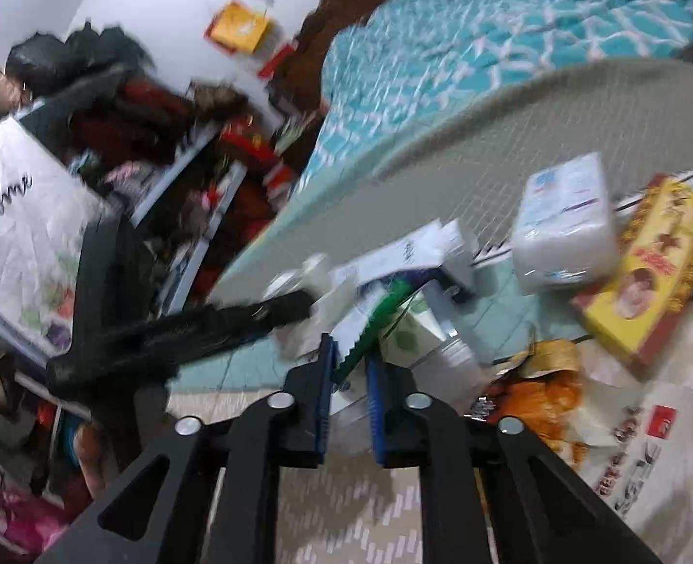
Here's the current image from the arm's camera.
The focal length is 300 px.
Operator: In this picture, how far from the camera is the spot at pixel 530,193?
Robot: 6.2 inches
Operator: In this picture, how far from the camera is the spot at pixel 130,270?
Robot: 6.3 inches
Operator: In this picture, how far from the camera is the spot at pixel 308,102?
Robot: 73.4 inches
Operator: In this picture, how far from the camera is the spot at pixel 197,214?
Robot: 57.0 inches
